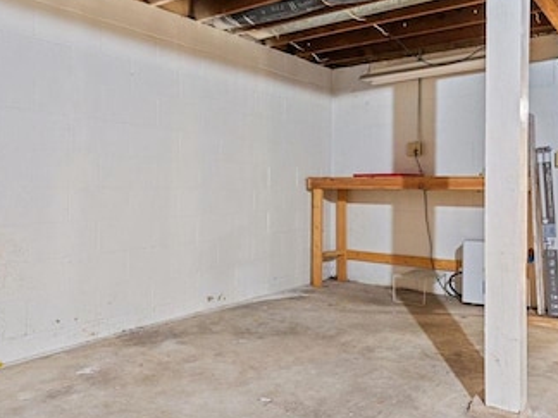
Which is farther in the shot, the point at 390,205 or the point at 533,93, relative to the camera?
the point at 390,205

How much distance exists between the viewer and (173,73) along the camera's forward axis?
4.27 meters

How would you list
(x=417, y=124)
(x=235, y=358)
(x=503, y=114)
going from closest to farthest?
(x=503, y=114)
(x=235, y=358)
(x=417, y=124)

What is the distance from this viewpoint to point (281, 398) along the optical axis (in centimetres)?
274

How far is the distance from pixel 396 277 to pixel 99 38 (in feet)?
11.7

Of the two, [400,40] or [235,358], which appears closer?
[235,358]

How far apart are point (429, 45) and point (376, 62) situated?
2.16 ft

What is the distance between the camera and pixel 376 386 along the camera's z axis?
2896mm

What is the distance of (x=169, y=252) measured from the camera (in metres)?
4.28

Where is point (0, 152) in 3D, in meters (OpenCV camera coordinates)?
(-1.65, -0.34, 3.23)

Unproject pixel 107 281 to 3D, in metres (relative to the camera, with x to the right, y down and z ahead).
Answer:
(-1.21, 0.51, 3.85)

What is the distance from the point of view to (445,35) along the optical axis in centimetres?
506

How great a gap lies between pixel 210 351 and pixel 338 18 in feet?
8.78

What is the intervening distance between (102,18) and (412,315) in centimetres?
328

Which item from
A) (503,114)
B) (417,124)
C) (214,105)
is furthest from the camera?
(417,124)

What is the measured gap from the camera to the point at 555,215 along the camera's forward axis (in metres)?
4.66

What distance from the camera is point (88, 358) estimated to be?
3.36 meters

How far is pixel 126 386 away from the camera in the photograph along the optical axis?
291 centimetres

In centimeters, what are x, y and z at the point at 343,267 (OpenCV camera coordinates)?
(73, 66, 614)

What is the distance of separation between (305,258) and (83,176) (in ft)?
9.04

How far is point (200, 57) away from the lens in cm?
451

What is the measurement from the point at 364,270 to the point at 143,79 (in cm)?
326
